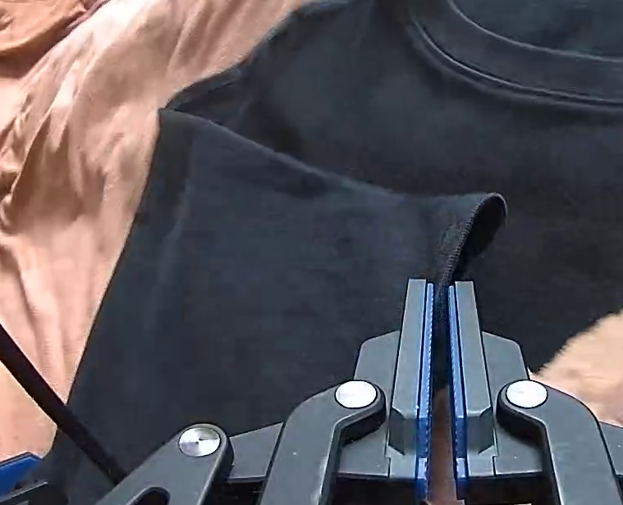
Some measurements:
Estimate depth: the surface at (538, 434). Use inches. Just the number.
2.7

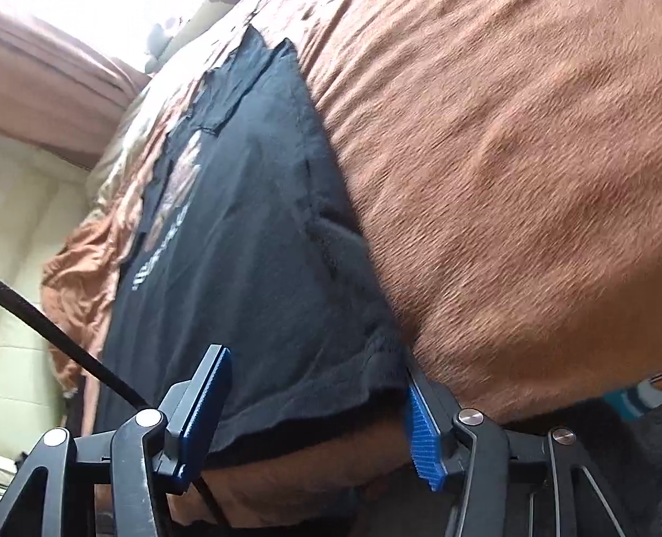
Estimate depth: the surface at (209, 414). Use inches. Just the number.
3.4

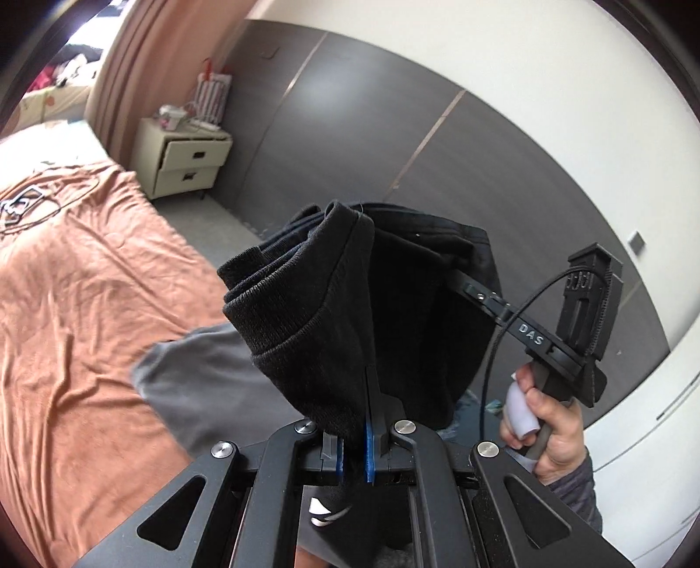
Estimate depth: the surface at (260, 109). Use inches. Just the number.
39.2

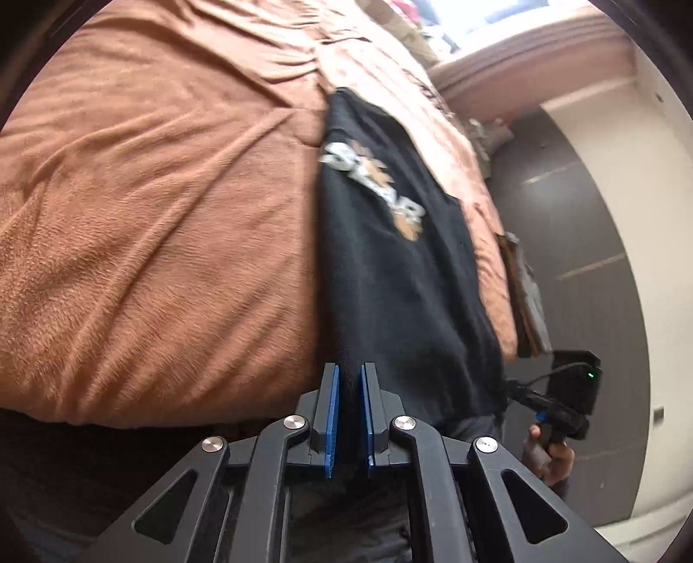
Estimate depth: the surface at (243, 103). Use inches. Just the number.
6.1

